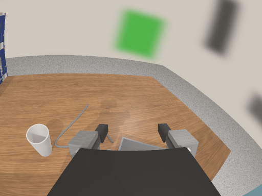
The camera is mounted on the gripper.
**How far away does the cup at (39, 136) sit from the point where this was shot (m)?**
0.252 meters

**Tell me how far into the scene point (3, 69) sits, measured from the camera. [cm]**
40.2 centimeters

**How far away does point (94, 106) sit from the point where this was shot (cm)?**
50.3 centimeters

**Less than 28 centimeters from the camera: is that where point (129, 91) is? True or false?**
False

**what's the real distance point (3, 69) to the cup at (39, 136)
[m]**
0.632 meters

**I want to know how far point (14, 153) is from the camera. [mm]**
195 millimeters

